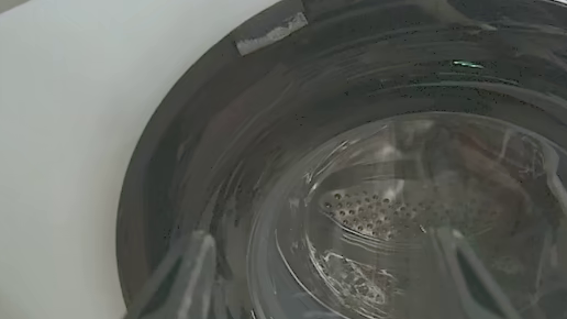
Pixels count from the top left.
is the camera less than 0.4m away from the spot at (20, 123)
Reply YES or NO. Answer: NO
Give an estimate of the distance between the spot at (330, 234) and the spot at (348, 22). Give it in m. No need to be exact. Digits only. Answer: 0.22
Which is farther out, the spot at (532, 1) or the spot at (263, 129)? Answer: spot at (263, 129)
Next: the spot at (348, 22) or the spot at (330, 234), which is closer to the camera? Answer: spot at (348, 22)
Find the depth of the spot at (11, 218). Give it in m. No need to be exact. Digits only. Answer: 0.52
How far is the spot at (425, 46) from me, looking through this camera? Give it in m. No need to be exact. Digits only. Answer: 0.35
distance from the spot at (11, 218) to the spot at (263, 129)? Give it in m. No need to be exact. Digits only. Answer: 0.28
